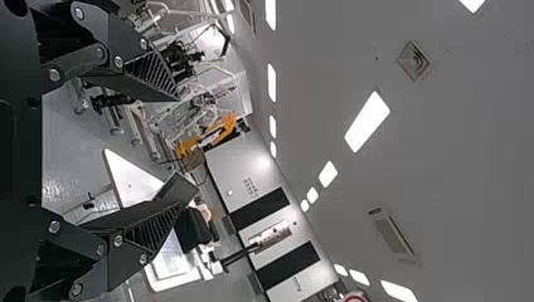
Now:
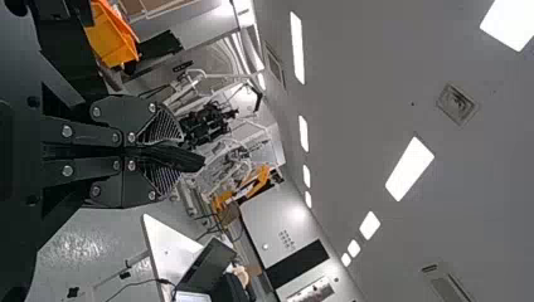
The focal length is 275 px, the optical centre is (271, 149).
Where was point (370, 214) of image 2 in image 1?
[329, 164]
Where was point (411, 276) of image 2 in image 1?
[359, 218]
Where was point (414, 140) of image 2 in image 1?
[374, 94]
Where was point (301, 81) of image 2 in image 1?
[272, 26]
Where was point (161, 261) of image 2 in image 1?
[125, 192]
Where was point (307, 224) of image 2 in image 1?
[271, 173]
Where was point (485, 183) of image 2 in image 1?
[429, 136]
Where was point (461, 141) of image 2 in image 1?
[414, 97]
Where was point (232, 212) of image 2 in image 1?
[197, 158]
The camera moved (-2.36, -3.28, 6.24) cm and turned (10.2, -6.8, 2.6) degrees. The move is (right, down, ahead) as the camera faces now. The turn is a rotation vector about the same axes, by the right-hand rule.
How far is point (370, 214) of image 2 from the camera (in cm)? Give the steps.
Same point in image 1: (329, 164)
Lens distortion: small
Without the rotation = (329, 164) rotated by (-10.2, 6.8, -2.6) degrees = (368, 212)
Parallax in x = 368 - 370 = -2 px, too small to triangulate
Depth ~ 474.9 cm
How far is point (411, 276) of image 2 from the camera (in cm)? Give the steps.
Same point in image 1: (359, 218)
Lens distortion: small
Without the rotation = (359, 218) rotated by (-10.2, 6.8, -2.6) degrees = (408, 273)
Parallax in x = 408 - 411 = -3 px, too small to triangulate
Depth ~ 437.2 cm
